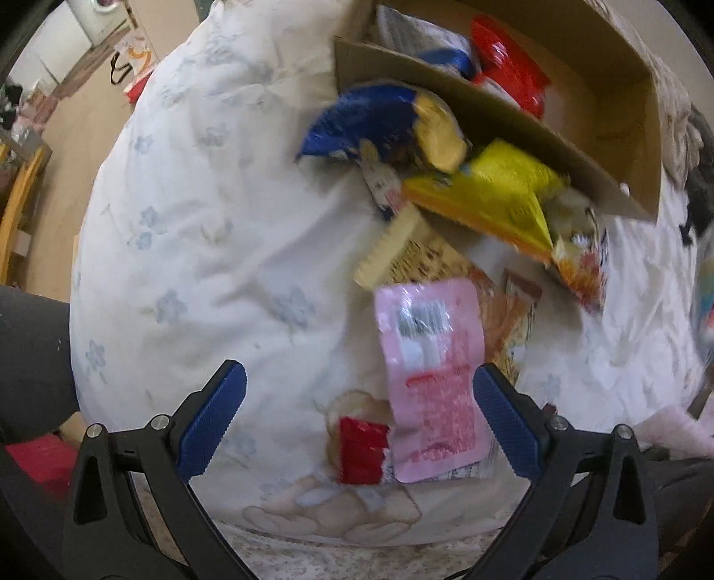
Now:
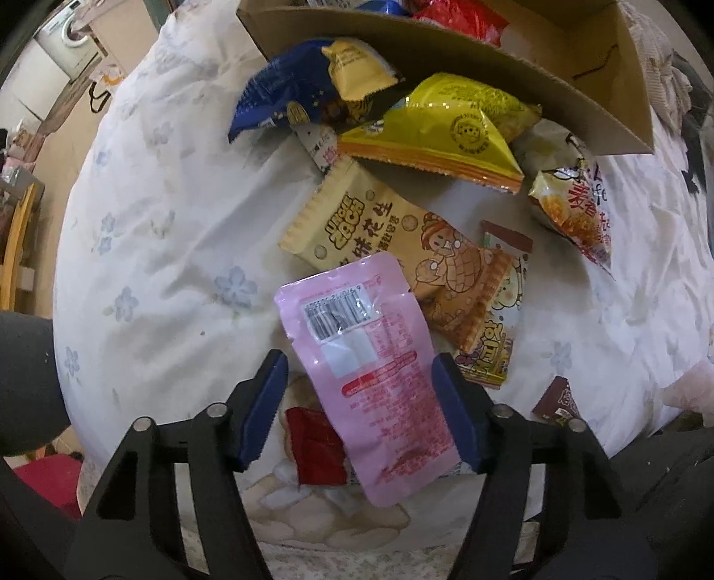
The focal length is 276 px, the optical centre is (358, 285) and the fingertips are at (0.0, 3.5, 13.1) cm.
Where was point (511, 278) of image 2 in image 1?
[523, 321]
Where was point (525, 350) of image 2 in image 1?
[526, 379]
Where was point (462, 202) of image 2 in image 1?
[492, 252]
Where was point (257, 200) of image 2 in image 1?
[323, 227]
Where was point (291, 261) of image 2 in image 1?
[350, 290]
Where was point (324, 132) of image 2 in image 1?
[388, 173]
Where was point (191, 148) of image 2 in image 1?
[250, 158]
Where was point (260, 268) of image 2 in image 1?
[319, 292]
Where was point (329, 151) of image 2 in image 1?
[391, 192]
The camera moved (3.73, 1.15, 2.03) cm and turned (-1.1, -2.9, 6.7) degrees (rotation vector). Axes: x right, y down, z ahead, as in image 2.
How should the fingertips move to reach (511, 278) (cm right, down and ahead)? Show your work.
Same point in image 1: (523, 321)
Lens distortion: too large to triangulate
Depth ≈ 13.7 cm
Right of the camera ≈ 8.5 cm
Down from the camera ≈ -0.4 cm
Offset = (right, down, depth) − fingertips = (8.5, -0.4, 13.7) − (0.0, 3.5, 13.1) = (8.5, -3.9, 0.6) cm
Would the fingertips close on that exact spot? no
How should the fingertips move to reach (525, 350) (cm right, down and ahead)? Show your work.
Same point in image 1: (526, 379)
Lens distortion: too large to triangulate
Depth ≈ 13.8 cm
Right of the camera ≈ 9.8 cm
Down from the camera ≈ 3.8 cm
Offset = (right, down, depth) − fingertips = (9.8, 3.8, 13.8) − (0.0, 3.5, 13.1) = (9.8, 0.3, 0.7) cm
Would the fingertips close on that exact spot? no
